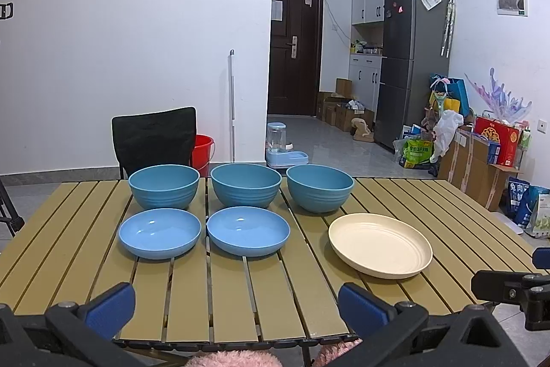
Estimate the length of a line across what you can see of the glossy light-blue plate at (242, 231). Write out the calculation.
Real span ≈ 14.6 cm
Opposite edges: (207, 231), (289, 231)
Apparent span = 289 - 207 = 82 px
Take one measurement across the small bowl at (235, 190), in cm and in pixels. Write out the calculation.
Real span ≈ 13.4 cm
Opposite edges: (212, 184), (279, 186)
Apparent span = √((279 - 212)² + (186 - 184)²) = 67 px
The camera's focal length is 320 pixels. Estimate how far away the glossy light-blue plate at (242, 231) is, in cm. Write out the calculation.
Depth = focal length · real span / apparent span = 320 · 14.6 / 82 = 57.0 cm
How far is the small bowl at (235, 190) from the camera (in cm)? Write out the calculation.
Depth = focal length · real span / apparent span = 320 · 13.4 / 67 = 64.0 cm
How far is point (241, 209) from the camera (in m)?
0.62
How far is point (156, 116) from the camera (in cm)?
121.9
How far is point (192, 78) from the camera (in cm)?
188.2
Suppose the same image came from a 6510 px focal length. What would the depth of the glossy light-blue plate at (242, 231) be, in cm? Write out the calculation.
Depth = focal length · real span / apparent span = 6510 · 14.6 / 82 = 1159.1 cm
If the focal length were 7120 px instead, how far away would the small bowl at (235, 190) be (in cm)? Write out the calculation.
Depth = focal length · real span / apparent span = 7120 · 13.4 / 67 = 1424.0 cm
